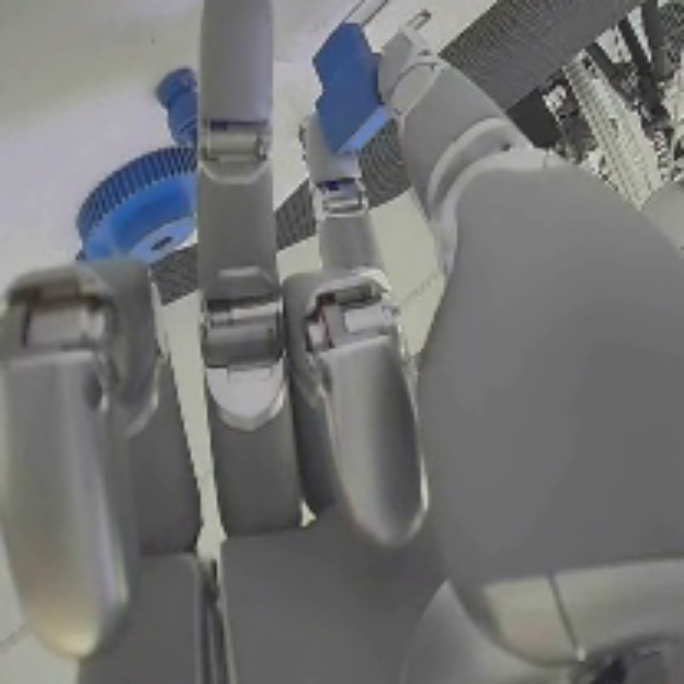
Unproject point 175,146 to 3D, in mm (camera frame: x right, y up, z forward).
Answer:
(-70, 60, 171)

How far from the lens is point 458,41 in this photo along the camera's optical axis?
0.812 feet

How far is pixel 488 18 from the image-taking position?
23.4 cm

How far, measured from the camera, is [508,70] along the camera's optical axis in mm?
374

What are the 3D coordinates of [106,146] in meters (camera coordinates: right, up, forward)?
(-0.085, 0.050, 0.143)

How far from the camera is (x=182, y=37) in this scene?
11.6 cm

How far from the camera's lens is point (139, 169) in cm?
16.3

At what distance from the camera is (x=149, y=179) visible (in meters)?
0.17

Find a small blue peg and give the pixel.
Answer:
[356, 77]

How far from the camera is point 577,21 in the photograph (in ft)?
1.12

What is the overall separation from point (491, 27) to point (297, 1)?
0.637ft

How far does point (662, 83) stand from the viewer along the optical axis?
531mm
